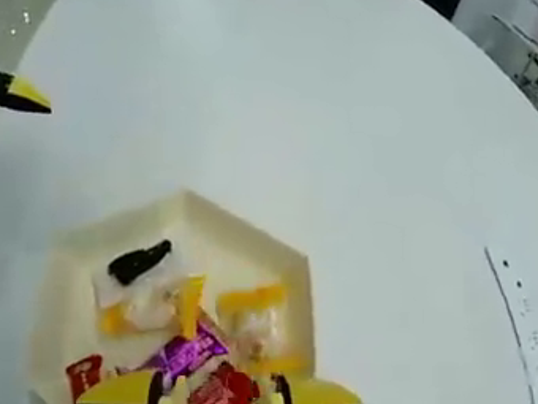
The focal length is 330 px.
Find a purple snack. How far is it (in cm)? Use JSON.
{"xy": [181, 355], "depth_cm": 21.4}
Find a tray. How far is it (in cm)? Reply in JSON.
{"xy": [230, 251], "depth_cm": 27.6}
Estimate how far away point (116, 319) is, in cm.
22.6
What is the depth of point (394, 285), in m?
0.280
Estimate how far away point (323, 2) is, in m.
0.640
